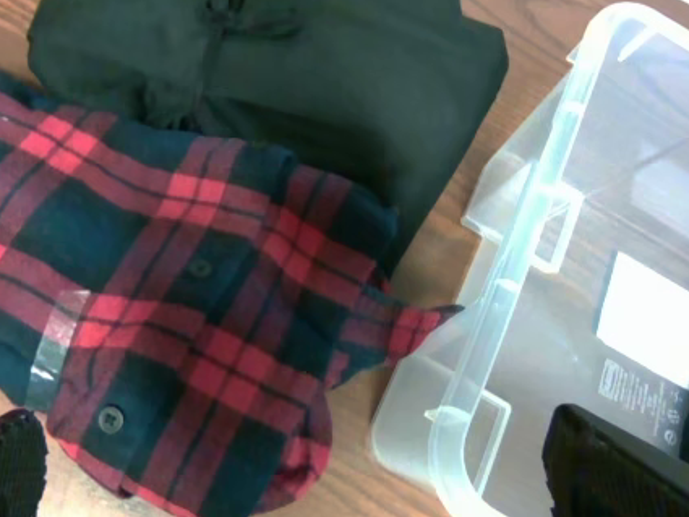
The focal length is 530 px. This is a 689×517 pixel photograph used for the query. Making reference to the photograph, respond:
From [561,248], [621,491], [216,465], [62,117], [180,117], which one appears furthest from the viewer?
[561,248]

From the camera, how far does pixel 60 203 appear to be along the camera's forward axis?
24.6 cm

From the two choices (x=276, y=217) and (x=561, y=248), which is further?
(x=561, y=248)

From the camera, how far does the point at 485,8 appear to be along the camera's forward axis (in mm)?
453

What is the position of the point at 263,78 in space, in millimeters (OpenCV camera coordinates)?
(-48, -107, 306)

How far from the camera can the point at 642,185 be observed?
0.379m

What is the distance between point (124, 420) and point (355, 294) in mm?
120

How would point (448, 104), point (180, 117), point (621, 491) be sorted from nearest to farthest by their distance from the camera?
point (621, 491)
point (180, 117)
point (448, 104)

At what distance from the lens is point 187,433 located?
218mm

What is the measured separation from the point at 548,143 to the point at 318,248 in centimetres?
11.5

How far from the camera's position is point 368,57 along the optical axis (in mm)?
336

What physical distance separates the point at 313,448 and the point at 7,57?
30.8cm

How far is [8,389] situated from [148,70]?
184mm

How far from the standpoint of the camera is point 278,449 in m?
0.218

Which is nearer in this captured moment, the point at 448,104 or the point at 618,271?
the point at 448,104

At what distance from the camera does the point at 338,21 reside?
13.25 inches

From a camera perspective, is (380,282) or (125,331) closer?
(125,331)

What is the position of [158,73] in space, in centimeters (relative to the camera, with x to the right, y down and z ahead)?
(-10.7, -10.6, 28.9)

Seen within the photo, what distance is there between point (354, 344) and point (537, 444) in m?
0.152

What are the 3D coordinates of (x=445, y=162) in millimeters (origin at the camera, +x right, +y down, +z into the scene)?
(62, -60, 339)

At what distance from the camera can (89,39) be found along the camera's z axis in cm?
27.9

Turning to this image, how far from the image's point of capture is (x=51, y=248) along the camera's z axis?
23.4 cm

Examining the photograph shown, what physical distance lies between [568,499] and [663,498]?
2.5 centimetres
